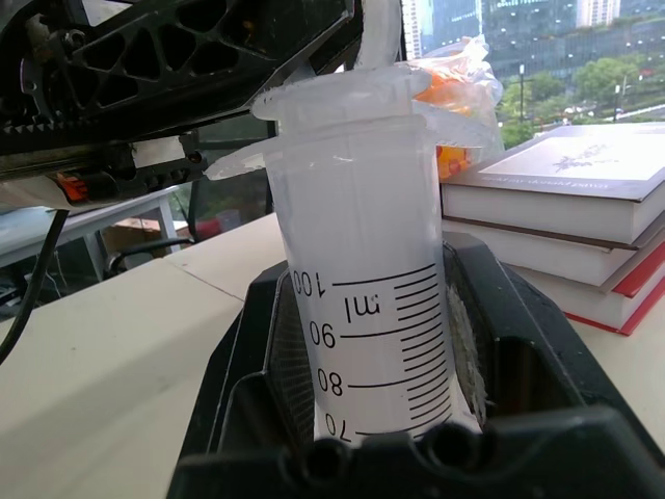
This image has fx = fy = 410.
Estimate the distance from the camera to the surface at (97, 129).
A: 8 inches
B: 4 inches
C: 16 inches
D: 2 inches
B
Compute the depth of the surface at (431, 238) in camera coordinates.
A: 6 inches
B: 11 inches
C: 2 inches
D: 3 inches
D
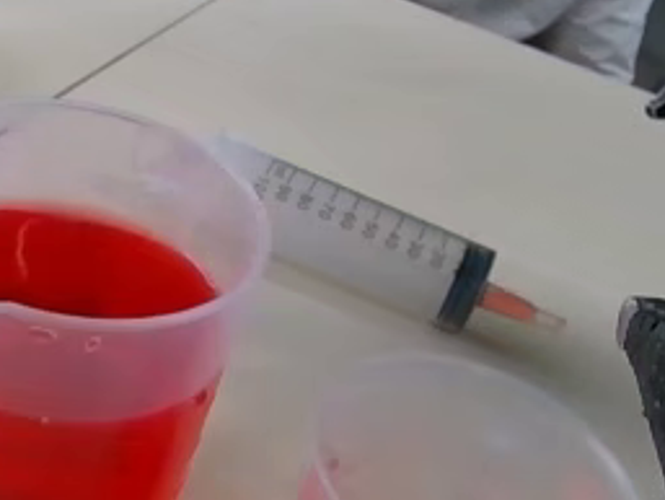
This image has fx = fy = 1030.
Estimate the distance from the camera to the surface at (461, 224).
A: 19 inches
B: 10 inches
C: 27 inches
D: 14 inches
A
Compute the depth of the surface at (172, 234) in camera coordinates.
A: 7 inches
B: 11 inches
B
